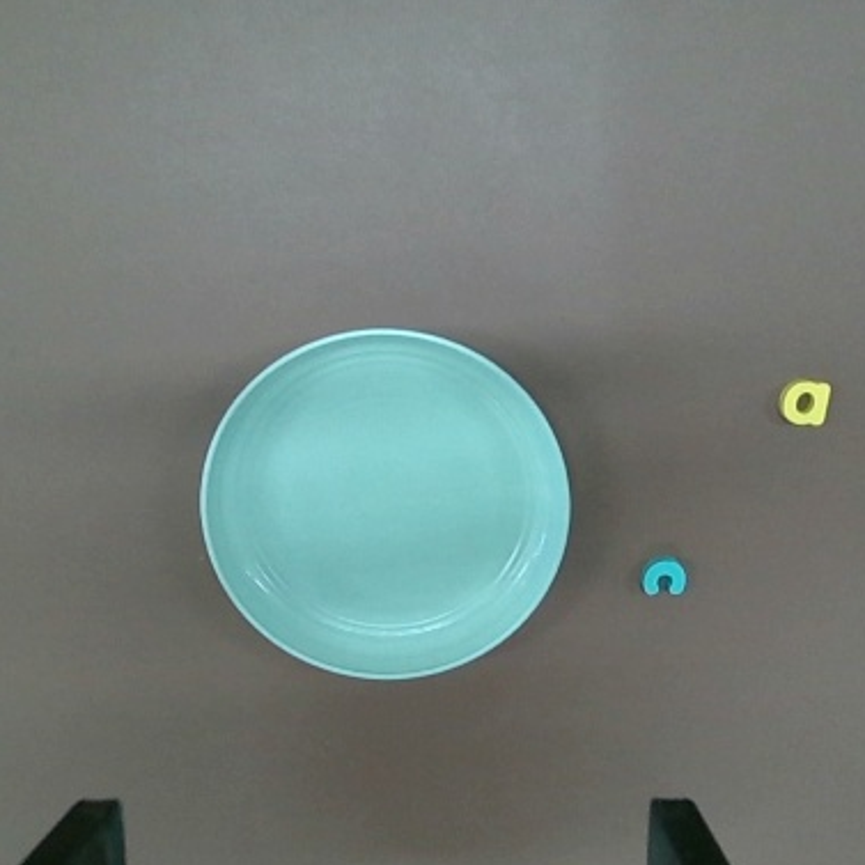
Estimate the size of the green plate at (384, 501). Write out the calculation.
Actual size: about 19.5 cm
Edge pixels: (203, 504), (567, 504)
Apparent size = 567 - 203 = 364 px
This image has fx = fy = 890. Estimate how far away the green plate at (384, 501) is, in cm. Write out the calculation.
Distance = focal length * actual size / apparent size = 890 * 19.5 / 364 = 47.7 cm
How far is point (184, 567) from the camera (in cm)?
50.7
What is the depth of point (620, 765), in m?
0.553
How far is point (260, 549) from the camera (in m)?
0.496
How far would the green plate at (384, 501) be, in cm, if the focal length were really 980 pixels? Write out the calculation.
Distance = focal length * actual size / apparent size = 980 * 19.5 / 364 = 52.5 cm
